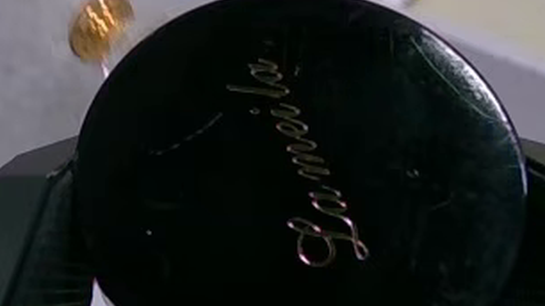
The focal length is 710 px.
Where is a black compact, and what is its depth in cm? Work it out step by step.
Pixel: (303, 180)
Edges: (75, 206), (524, 206)
Apparent size = 524 - 75 = 449 px
True size ≈ 4.7 cm
Depth = focal length · true size / apparent size = 710 · 4.7 / 449 = 7.4 cm
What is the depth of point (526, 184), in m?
0.074
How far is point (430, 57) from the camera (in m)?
0.081
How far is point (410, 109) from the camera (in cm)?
7.8
